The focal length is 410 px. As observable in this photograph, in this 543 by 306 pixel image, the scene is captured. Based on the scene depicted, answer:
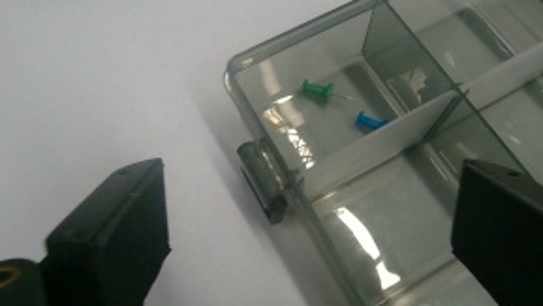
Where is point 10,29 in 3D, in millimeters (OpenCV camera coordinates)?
(-128, -61, 201)

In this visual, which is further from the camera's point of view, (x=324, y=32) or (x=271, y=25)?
(x=271, y=25)

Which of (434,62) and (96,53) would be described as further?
(96,53)

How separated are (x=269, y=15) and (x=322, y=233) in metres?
0.123

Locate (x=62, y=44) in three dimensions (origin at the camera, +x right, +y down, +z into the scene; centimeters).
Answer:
(-10.0, -5.2, 19.7)

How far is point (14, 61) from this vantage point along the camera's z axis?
19.4 cm

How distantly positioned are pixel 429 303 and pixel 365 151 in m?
0.062

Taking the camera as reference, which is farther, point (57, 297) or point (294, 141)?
point (294, 141)

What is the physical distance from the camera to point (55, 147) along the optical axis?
17.7cm

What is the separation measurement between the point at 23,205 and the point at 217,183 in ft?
0.265

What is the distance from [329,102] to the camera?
0.179 meters

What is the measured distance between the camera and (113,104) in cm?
18.4

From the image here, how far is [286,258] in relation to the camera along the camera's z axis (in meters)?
0.156

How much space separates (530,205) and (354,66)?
0.125 m

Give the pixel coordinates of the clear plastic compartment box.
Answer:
(412, 205)

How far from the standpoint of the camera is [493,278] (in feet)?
0.252

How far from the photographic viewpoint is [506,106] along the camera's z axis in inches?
6.91

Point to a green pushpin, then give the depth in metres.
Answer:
[316,91], 0.176 metres

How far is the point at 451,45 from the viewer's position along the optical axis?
0.189m
